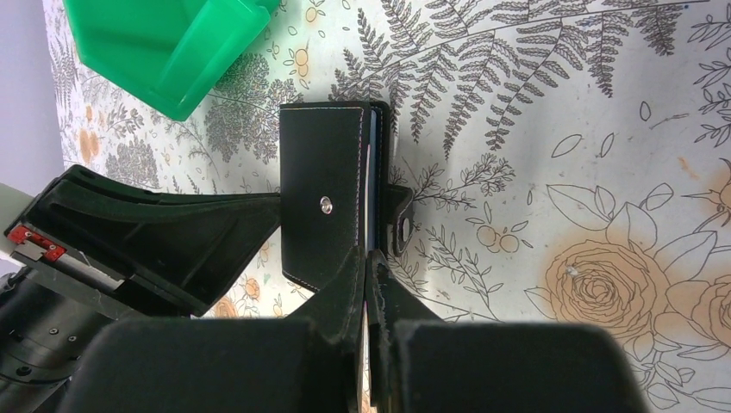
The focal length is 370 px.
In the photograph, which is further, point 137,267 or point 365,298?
point 137,267

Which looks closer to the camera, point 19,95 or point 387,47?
point 387,47

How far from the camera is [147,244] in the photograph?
20.1 centimetres

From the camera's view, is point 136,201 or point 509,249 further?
point 136,201

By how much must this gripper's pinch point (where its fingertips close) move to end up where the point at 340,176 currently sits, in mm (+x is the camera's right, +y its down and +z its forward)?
(-13, -35, 36)

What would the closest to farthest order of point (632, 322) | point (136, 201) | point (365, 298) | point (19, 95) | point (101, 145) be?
point (365, 298) → point (632, 322) → point (136, 201) → point (101, 145) → point (19, 95)

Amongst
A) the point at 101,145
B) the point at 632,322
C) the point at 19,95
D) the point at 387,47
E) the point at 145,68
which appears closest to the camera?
the point at 632,322

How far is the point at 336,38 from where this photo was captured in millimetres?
204

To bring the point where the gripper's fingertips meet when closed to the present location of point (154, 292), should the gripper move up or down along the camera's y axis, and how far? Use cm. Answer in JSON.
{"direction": "down", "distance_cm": 2.6}

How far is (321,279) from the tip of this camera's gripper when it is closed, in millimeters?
68

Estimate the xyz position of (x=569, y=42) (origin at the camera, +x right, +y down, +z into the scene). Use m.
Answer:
(0.074, -0.062, 0.137)

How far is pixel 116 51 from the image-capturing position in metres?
0.244

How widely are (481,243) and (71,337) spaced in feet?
0.698

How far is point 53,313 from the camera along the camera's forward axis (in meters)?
0.185

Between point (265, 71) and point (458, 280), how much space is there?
0.590ft

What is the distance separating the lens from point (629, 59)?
12.6 cm

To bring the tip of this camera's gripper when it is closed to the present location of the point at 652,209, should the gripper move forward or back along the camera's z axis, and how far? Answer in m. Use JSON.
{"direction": "back", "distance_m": 0.021}

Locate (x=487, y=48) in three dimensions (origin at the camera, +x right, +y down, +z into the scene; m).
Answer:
(0.049, -0.068, 0.155)

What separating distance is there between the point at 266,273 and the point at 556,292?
7.84 inches

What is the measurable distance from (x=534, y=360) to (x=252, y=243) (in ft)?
0.727

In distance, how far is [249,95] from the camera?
0.260m

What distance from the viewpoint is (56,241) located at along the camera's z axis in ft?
0.544

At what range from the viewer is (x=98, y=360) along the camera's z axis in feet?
0.103

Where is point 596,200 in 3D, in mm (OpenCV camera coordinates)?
(85, -4, 139)

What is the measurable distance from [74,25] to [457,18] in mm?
238

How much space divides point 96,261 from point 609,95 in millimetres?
229

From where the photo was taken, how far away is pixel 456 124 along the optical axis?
0.169m
